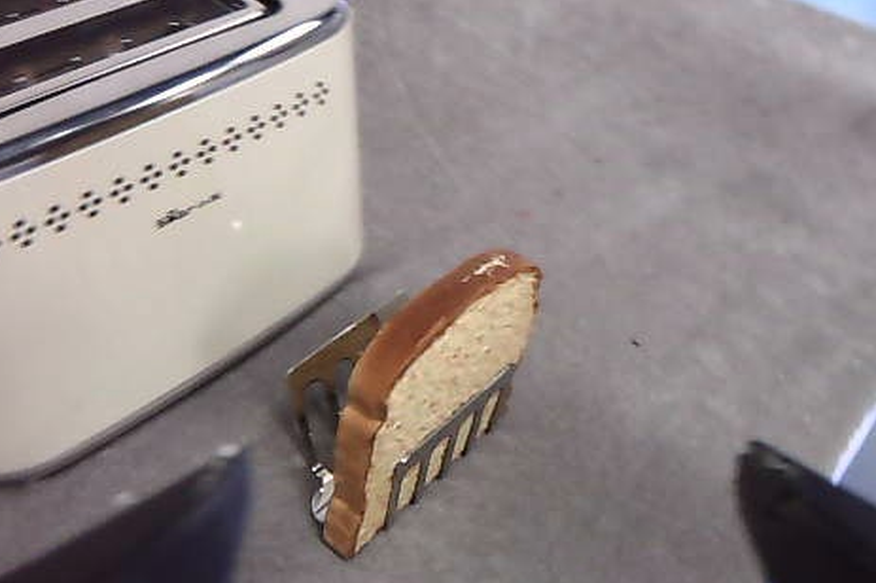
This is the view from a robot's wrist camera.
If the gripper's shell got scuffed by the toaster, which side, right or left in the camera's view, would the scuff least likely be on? right
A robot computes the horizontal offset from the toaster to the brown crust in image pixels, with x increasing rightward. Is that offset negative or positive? positive
